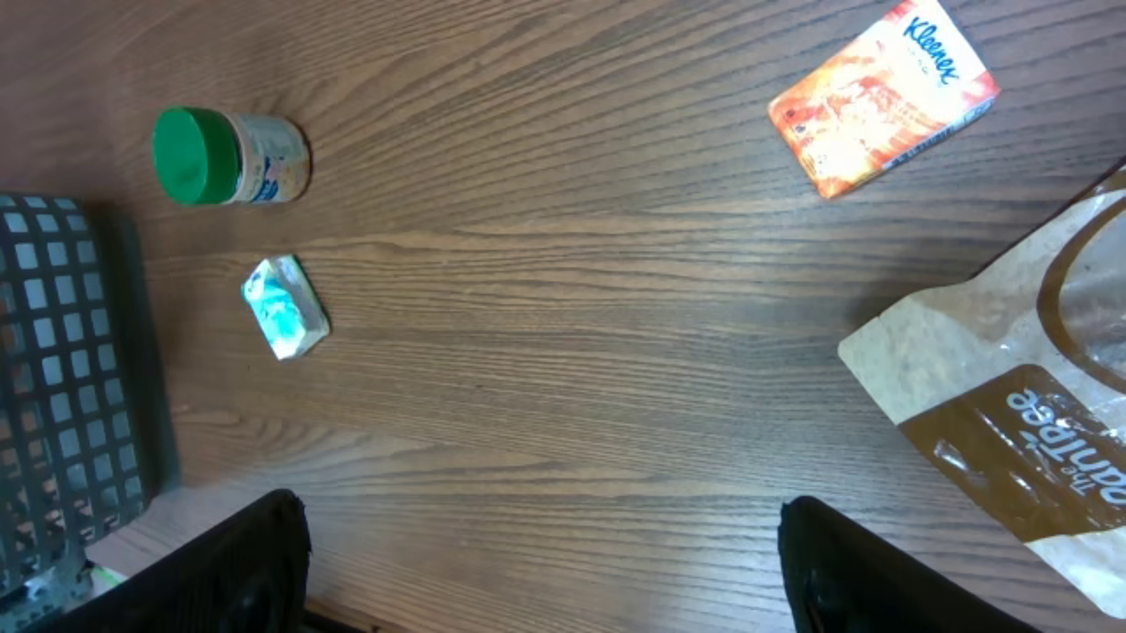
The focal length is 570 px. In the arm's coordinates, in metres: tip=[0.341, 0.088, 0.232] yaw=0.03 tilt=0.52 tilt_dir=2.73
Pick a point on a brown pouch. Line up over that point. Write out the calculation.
Brown pouch: pixel (987, 363)
Spot straight below the gripper: (766, 294)
Offset right in the picture: about 0.091 m
Offset up in the picture: about -0.012 m
Picture right, in the arm's axes = (cos(yaw), sin(yaw)) = (cos(0.03), sin(0.03)) = (1.000, 0.030)
Picture up, in the arm's axes = (-sin(yaw), cos(yaw)) = (-0.030, 1.000)
Move = offset right * picture right + offset up * picture up = 0.091 * (1.000, 0.030) + (-0.012) * (-0.030, 1.000) = (0.091, -0.009) m
Goal = tip + move = (0.341, 0.088) + (0.091, -0.009) = (0.432, 0.079) m
Distance to move = sqrt(0.091^2 + (-0.009)^2) = 0.091 m
Lined up already (within 0.02 m)? 0.091 >= 0.02, so no
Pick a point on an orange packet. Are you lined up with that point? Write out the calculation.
Orange packet: pixel (905, 87)
Spot straight below the gripper: (766, 294)
Offset right in the picture: about 0.052 m
Offset up in the picture: about 0.096 m
Picture right, in the arm's axes = (cos(yaw), sin(yaw)) = (cos(0.03), sin(0.03)) = (1.000, 0.030)
Picture up, in the arm's axes = (-sin(yaw), cos(yaw)) = (-0.030, 1.000)
Move = offset right * picture right + offset up * picture up = 0.052 * (1.000, 0.030) + 0.096 * (-0.030, 1.000) = (0.049, 0.098) m
Goal = tip + move = (0.341, 0.088) + (0.049, 0.098) = (0.390, 0.186) m
Distance to move = sqrt(0.049^2 + 0.098^2) = 0.110 m
Lined up (within 0.02 m)? 0.110 >= 0.02, so no
